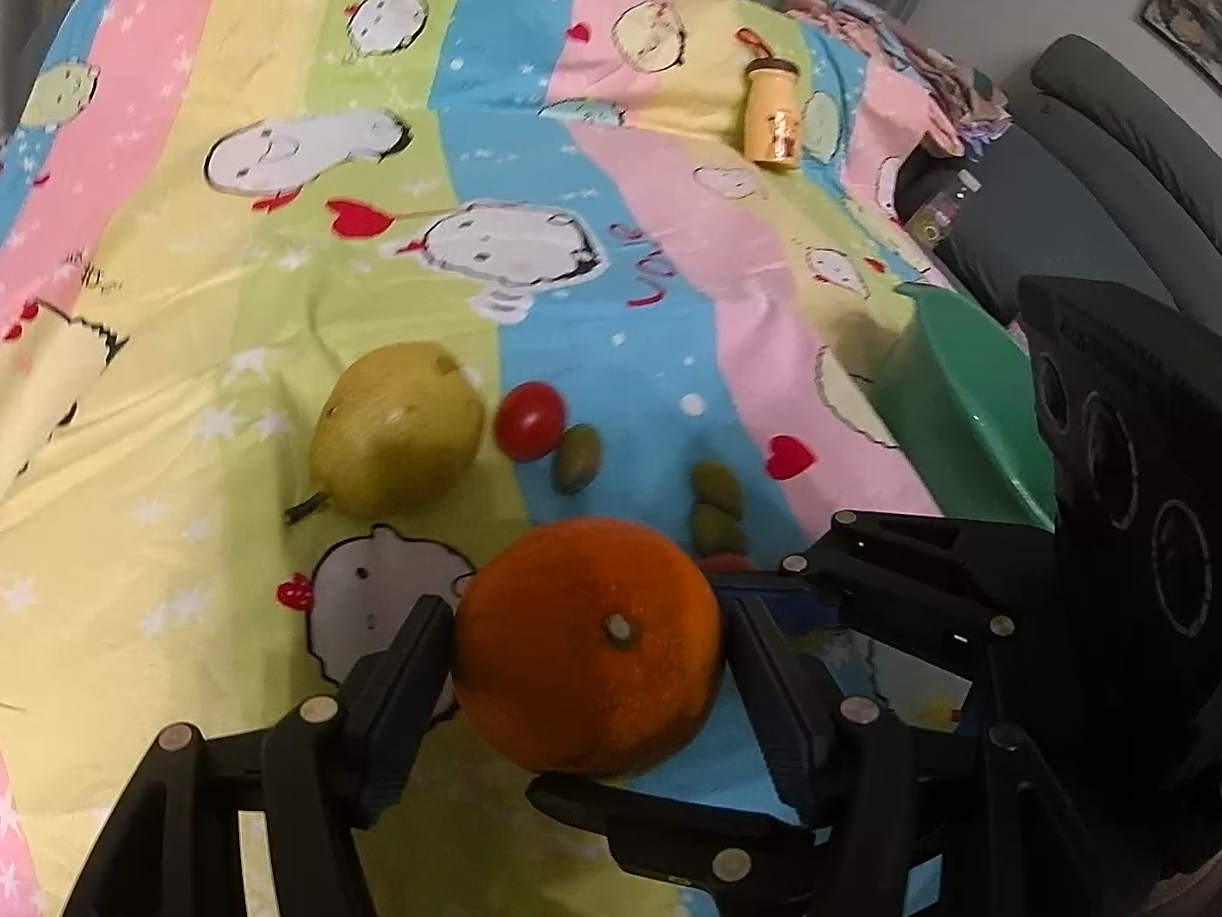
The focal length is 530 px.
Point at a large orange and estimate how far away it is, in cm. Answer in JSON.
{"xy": [587, 633], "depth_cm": 9.9}
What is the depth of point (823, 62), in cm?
52.4
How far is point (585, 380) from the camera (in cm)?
23.9
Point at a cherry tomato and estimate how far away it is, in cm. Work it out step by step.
Location: (530, 419)
Edge pixels: (529, 382), (529, 461)
Span in the image = 461 - 382 = 79 px
Actual span ≈ 3.2 cm
Distance = focal length * actual span / span in the image = 530 * 3.2 / 79 = 21.5 cm
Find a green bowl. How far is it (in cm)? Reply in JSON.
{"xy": [950, 392], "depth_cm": 21.1}
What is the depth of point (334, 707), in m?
0.073
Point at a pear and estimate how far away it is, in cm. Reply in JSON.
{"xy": [401, 424], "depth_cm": 15.4}
